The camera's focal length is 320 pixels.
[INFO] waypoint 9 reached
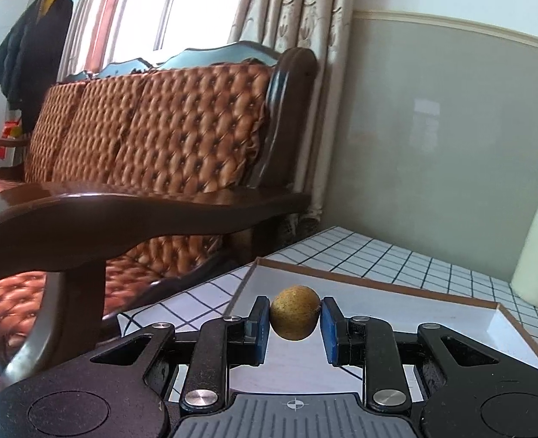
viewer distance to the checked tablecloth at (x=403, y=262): 58 centimeters
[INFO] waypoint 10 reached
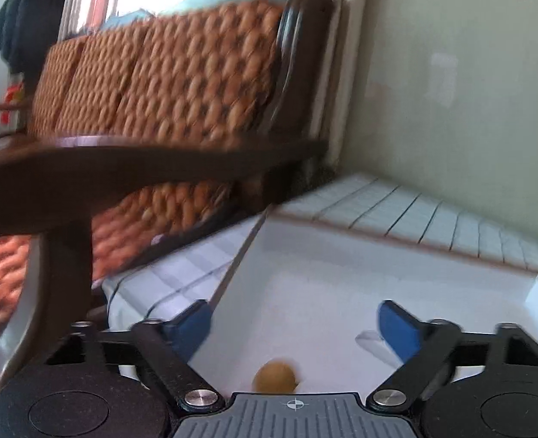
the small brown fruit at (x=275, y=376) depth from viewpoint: 16 centimeters
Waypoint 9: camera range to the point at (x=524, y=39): 47 centimeters
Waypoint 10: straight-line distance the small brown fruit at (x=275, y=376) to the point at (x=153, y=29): 92 centimeters
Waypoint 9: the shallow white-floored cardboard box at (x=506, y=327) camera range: 30 centimeters
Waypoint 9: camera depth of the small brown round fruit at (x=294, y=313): 12 centimeters
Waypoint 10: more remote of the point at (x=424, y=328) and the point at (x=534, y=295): The point at (x=534, y=295)
